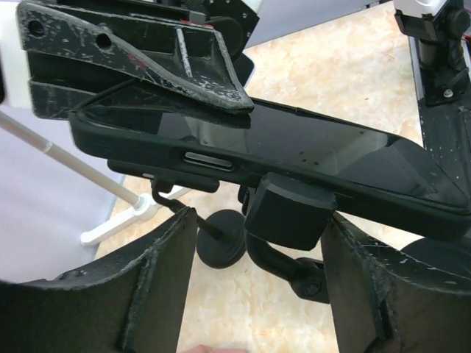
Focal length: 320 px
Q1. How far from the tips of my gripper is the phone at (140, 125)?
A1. 68 millimetres.

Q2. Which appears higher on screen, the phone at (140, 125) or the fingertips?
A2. The phone at (140, 125).

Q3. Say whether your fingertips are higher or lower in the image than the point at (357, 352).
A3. Higher.

